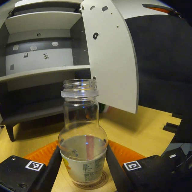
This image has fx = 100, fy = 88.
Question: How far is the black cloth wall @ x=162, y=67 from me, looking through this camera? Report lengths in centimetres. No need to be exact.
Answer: About 106 cm

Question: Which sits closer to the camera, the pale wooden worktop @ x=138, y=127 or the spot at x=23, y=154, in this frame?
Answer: The spot at x=23, y=154

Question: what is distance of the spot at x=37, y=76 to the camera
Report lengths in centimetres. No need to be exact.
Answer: About 54 cm

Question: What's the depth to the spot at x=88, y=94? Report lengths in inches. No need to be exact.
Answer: About 4 in

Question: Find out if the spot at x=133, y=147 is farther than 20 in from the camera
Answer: No

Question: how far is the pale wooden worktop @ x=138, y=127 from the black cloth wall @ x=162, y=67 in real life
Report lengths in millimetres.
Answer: About 1165 mm

